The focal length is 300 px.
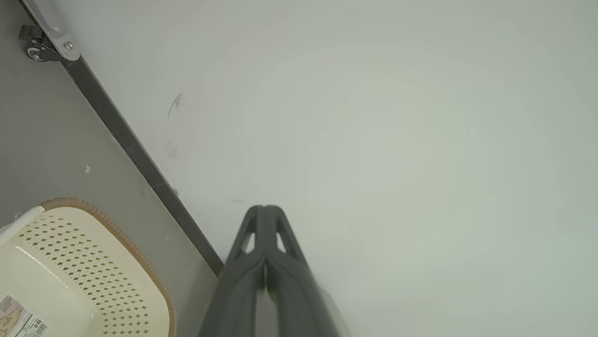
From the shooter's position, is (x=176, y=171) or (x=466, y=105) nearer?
(x=466, y=105)

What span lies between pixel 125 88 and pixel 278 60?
0.873 feet

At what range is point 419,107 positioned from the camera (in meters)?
0.423

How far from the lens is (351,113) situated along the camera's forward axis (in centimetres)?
43.5

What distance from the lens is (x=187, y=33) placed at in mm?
407

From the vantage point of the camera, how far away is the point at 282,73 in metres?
0.415

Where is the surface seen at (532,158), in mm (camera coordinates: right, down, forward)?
(328, -14, 442)

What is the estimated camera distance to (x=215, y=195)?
560mm

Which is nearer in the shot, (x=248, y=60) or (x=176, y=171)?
(x=248, y=60)

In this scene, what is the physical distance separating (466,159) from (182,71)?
1.443 ft

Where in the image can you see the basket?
(45, 302)

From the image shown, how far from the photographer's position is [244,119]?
0.462 m

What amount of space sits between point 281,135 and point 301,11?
0.173 meters

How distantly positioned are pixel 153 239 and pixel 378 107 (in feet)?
1.452

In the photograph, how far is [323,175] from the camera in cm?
49.8

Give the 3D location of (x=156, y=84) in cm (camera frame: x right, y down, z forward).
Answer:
(-22.8, -13.6, 45.4)

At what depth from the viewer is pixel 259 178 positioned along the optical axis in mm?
516
